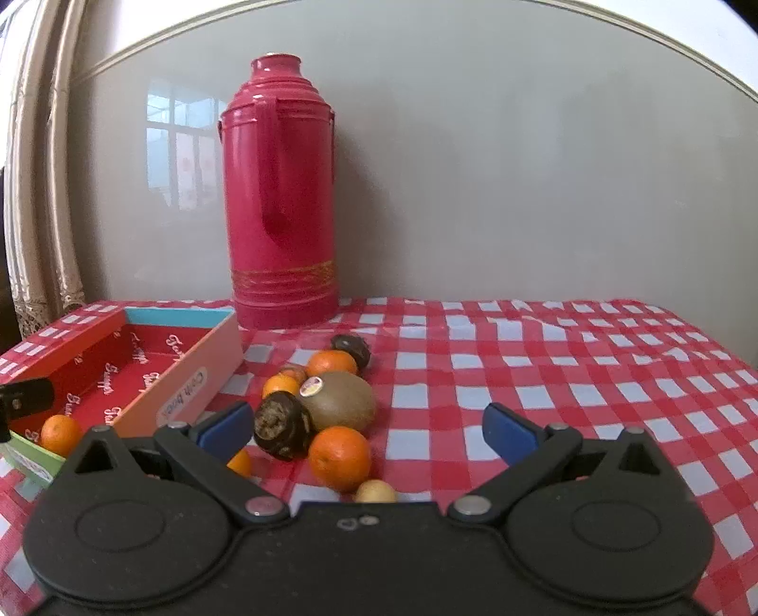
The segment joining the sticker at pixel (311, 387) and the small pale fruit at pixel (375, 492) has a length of 95 millimetres.
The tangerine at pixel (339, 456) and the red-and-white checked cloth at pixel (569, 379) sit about 242 millimetres from each other.
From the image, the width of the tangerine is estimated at 39 millimetres.
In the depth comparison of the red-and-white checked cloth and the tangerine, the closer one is the tangerine.
